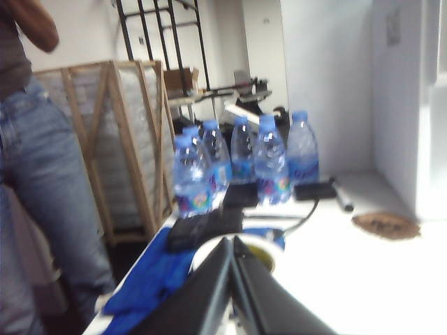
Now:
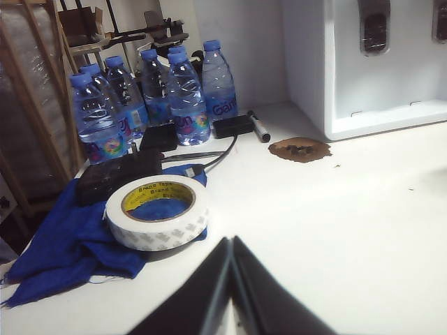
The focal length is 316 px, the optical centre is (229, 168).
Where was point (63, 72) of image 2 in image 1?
[160, 122]
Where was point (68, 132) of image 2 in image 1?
[156, 174]
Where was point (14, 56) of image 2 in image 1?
[124, 107]
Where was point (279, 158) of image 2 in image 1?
[362, 231]
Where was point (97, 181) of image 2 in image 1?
[186, 233]
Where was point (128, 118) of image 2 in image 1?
[216, 174]
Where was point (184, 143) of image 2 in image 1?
[263, 202]
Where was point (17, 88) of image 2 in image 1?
[122, 133]
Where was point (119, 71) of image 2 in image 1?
[213, 133]
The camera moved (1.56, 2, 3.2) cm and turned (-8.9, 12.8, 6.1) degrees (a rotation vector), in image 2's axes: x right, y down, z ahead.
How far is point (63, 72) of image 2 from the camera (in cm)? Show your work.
In image 1: (160, 122)
Lens distortion: small
Without the rotation = (160, 122) rotated by (8.9, -12.8, -6.1) degrees = (69, 77)
Disparity in x = 69 − 63 = 6 px, too small to triangulate
Estimated depth ≈ 227.9 cm
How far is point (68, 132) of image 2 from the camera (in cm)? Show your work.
In image 1: (156, 174)
Lens distortion: small
Without the rotation = (156, 174) rotated by (8.9, -12.8, -6.1) degrees = (74, 135)
Disparity in x = 74 − 68 = 6 px, too small to triangulate
Estimated depth ≈ 214.1 cm
